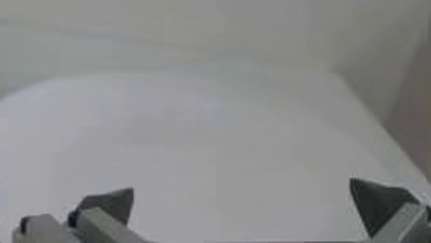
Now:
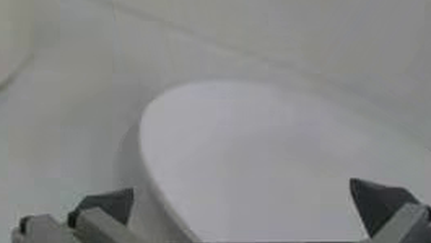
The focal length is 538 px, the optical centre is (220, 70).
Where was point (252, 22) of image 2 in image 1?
[116, 6]
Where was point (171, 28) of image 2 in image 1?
[35, 28]
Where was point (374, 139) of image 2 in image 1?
[235, 102]
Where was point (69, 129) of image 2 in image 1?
out of view
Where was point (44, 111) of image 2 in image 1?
out of view
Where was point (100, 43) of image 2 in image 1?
out of view
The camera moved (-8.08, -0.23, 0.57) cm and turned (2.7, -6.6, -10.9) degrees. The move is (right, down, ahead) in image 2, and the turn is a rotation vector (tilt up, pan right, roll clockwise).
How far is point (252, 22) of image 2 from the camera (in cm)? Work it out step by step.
Match in image 1: (116, 6)
Lens distortion: small
With the camera's turn undone = (116, 6) rotated by (-2.7, 6.6, 10.9) degrees = (190, 20)
Shift in x = 190 - 252 = -62 px
Pixels from centre = 190 - 220 = -30 px
Depth = (focal length * move right - pixels from centre * move ahead) / shift = (538 * (-8.08) - (-30) * 0.57) / (-62) = (-4347.04 - (-17.1)) / (-62) = -4329.94 / (-62) = 69.8 cm
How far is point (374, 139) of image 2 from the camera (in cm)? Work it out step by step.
Match in image 1: (235, 102)
Lens distortion: small
With the camera's turn undone = (235, 102) rotated by (-2.7, 6.6, 10.9) degrees = (288, 136)
Shift in x = 288 - 374 = -86 px
Pixels from centre = 288 - 220 = 68 px
Depth = (focal length * move right - pixels from centre * move ahead) / shift = (538 * (-8.08) - 68 * 0.57) / (-86) = (-4347.04 - 38.76) / (-86) = -4385.8 / (-86) = 51.0 cm
